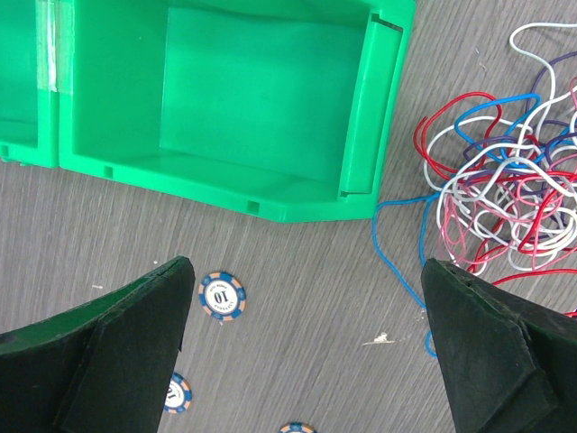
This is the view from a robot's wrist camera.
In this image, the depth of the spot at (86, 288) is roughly 35.6 centimetres.
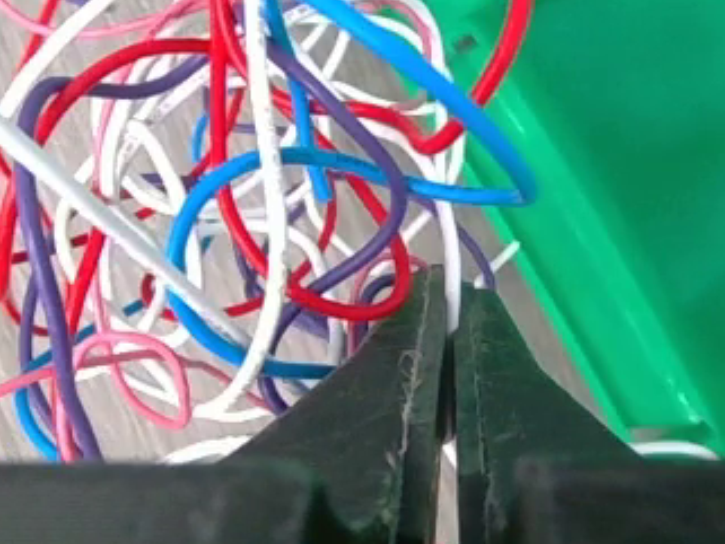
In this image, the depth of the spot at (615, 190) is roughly 23.2 centimetres.
